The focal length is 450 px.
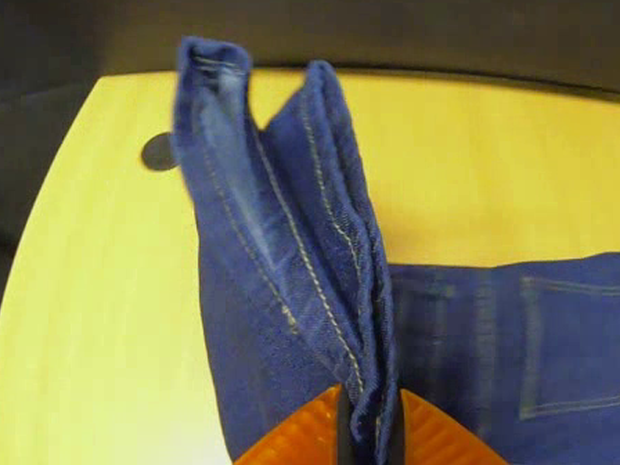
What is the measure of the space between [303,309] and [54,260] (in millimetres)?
355

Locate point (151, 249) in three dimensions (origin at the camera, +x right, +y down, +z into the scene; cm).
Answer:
(-14.8, 1.9, 39.3)

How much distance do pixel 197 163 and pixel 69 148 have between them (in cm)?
38.9

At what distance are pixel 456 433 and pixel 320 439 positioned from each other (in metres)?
0.037

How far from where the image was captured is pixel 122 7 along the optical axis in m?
0.344

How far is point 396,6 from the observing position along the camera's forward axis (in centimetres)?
33.4

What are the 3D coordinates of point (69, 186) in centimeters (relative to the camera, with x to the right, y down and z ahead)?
(-26.9, -5.5, 43.9)

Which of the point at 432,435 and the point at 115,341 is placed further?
the point at 115,341

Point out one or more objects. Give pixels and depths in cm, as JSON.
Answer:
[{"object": "worktop", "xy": [104, 379], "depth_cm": 33.3}, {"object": "jeans", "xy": [298, 269], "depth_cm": 15.3}]

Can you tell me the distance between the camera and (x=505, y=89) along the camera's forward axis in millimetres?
425

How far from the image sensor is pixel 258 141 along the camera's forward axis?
17.0 cm

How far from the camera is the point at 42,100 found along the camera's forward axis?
472mm

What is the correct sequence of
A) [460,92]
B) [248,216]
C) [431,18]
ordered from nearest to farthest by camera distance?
[248,216] → [431,18] → [460,92]

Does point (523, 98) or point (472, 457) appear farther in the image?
point (523, 98)

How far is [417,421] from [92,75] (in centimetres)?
51.0

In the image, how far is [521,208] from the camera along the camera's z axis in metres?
0.354

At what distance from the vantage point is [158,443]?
0.304m

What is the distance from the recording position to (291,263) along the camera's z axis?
6.05 inches
